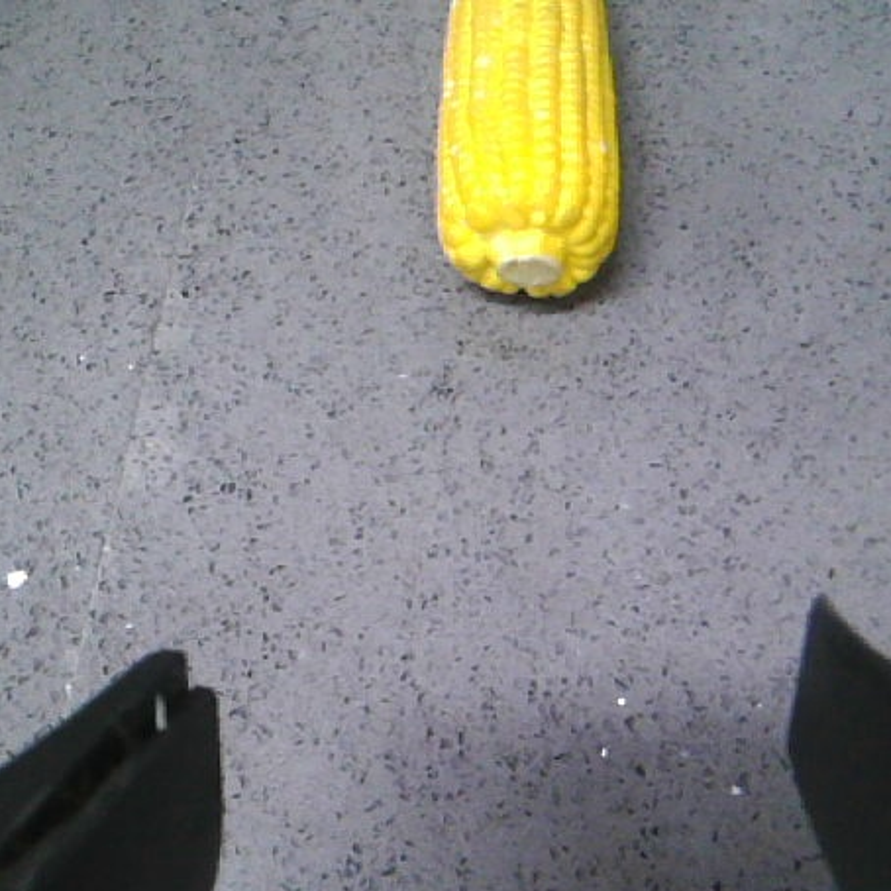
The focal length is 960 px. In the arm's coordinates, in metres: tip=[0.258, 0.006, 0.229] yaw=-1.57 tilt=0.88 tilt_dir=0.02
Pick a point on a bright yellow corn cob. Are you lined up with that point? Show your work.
Bright yellow corn cob: pixel (528, 116)
Going straight down, the gripper lands at: (518, 851)
Gap right in the image: about 0.010 m
Gap up in the image: about 0.178 m
Image right, in the arm's axes = (cos(yaw), sin(yaw)) = (cos(-1.57), sin(-1.57)) = (0.001, -1.000)
Image up, in the arm's axes = (-sin(yaw), cos(yaw)) = (1.000, 0.001)
Move = gap right * image right + gap up * image up = 0.010 * (0.001, -1.000) + 0.178 * (1.000, 0.001) = (0.178, -0.010) m
Goal = tip + move = (0.258, 0.006) + (0.178, -0.010) = (0.436, -0.004) m
Distance to move = sqrt(0.178^2 + (-0.010)^2) = 0.178 m
Lined up (within 0.02 m)? 0.178 >= 0.02, so no
